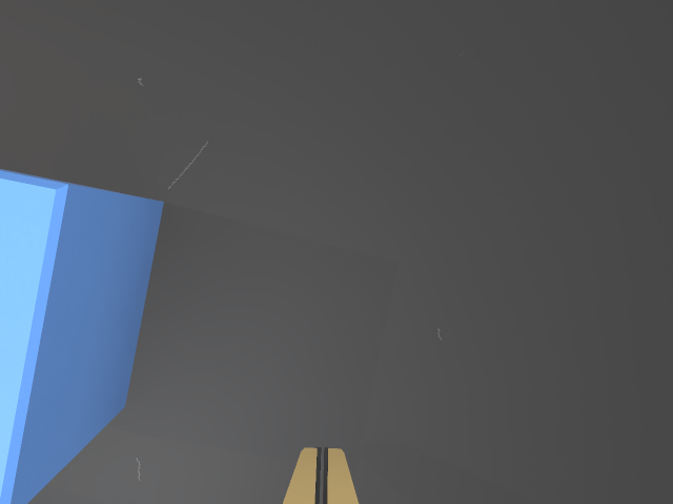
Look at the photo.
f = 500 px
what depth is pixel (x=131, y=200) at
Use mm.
112 mm.
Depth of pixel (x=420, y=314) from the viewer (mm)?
144 mm.
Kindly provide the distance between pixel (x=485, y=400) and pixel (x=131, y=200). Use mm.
110 mm.
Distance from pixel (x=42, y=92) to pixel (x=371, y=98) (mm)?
89 mm.
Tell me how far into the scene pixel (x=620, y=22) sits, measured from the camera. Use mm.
144 mm.
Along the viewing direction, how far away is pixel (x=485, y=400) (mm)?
146 mm.
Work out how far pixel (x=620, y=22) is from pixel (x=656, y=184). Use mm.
48 mm.
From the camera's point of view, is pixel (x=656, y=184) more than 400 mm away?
No.
